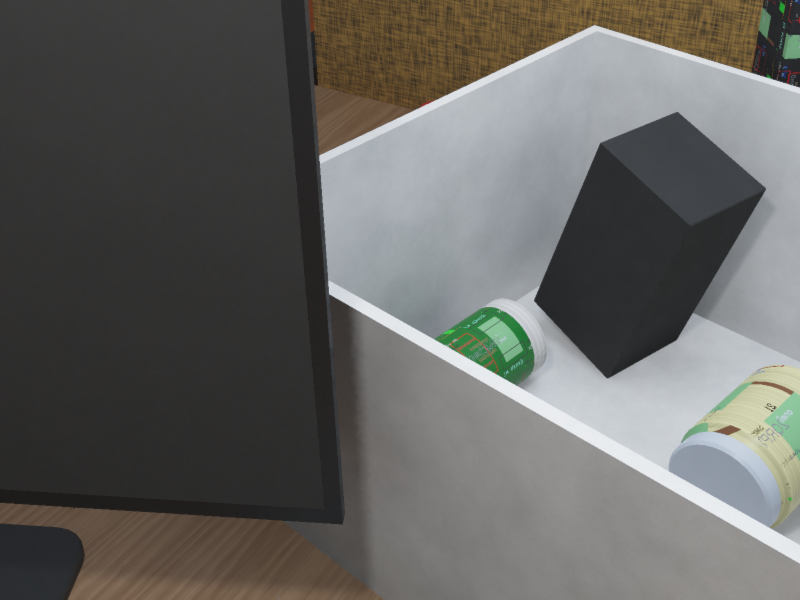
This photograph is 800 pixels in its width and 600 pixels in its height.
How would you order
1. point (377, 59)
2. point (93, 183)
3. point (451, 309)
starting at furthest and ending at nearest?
point (377, 59) → point (451, 309) → point (93, 183)

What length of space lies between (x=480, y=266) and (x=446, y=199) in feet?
0.293

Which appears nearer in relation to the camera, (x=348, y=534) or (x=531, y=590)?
(x=531, y=590)

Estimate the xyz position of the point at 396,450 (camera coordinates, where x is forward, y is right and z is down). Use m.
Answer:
(0.619, -0.002, 0.083)

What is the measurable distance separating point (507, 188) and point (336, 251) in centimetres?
18.5

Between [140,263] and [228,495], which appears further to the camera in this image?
[228,495]

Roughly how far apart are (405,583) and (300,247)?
272 millimetres

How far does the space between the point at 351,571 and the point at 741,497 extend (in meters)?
0.251

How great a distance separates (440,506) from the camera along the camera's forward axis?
611mm

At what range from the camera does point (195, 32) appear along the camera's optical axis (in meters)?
0.440

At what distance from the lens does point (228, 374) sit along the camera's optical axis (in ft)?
1.774

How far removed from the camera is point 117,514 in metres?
0.772

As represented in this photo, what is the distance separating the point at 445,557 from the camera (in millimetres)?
631

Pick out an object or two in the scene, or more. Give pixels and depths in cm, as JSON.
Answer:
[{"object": "box", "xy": [645, 241], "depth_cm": 78.5}]

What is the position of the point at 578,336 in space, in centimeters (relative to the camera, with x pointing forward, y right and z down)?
(88.3, 14.1, 2.9)

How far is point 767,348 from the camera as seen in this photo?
2.960 feet

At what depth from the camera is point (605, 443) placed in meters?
0.499

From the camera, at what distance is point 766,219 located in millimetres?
852
